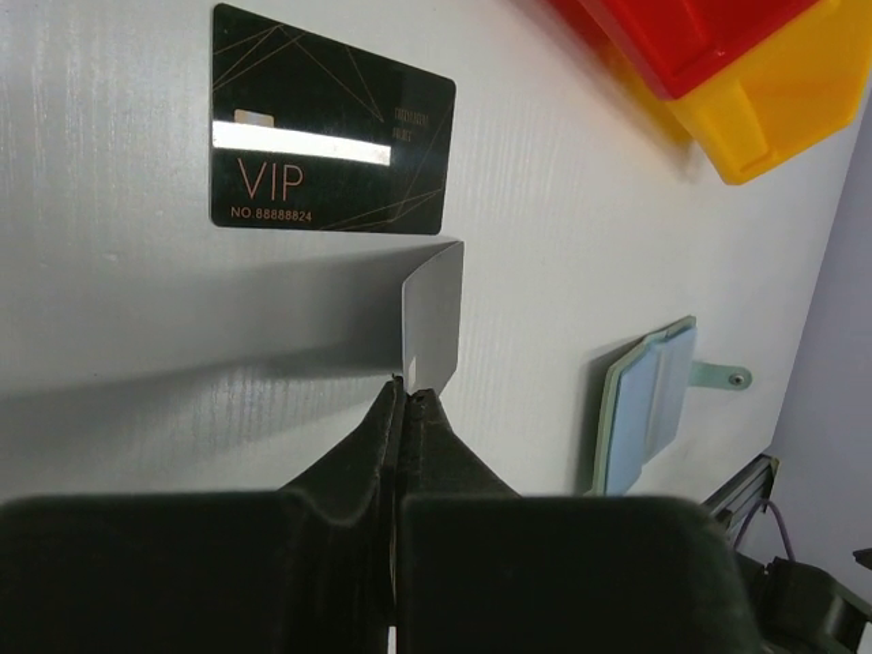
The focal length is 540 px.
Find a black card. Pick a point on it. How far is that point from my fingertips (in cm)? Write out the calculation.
Where the fingertips would meet: at (416, 401), depth ≈ 14.9 cm
Black card: at (331, 132), depth ≈ 15.8 cm
Ahead = object depth - fingertip depth = 15.8 - 14.9 = 0.9 cm
Right of the fingertips ≈ -2.6 cm
Down from the fingertips ≈ -7.8 cm
Straight-line distance = √(ahead² + right² + down²) = √(0.9² + (-2.6)² + (-7.8)²) = 8.3 cm
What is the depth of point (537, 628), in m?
0.03
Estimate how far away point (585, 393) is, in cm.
31.3
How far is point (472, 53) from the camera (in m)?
0.19
